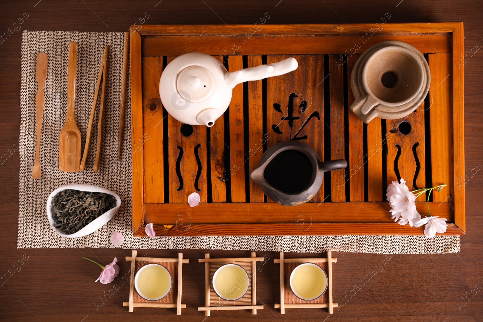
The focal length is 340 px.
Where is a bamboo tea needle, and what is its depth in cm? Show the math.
Location: (123, 92)
Opposite edges: (119, 160), (127, 32)
Size in the image = √((127 − 119)² + (160 − 32)²) = 128 px
Real size ≈ 18.0 cm
Distance from the camera = focal length × real size / size in the image = 340 × 18.0 / 128 = 47.8 cm
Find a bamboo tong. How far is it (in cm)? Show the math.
Location: (101, 113)
Opposite edges: (94, 170), (106, 46)
Size in the image = √((106 − 94)² + (170 − 46)²) = 125 px
Real size ≈ 17.7 cm
Distance from the camera = focal length × real size / size in the image = 340 × 17.7 / 125 = 48.1 cm
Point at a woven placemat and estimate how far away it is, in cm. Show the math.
Location: (122, 169)
Opposite edges: (20, 105), (456, 250)
Size in the image = √((456 − 20)² + (250 − 105)²) = 459 px
Real size ≈ 66.2 cm
Distance from the camera = focal length × real size / size in the image = 340 × 66.2 / 459 = 49.0 cm
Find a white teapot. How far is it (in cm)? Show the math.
Location: (207, 85)
Opposite edges: (161, 97), (297, 63)
Size in the image = √((297 − 161)² + (97 − 63)²) = 140 px
Real size ≈ 14.8 cm
Distance from the camera = focal length × real size / size in the image = 340 × 14.8 / 140 = 35.9 cm
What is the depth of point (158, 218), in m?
0.42
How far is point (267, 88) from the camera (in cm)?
42.3
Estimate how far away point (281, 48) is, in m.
0.42
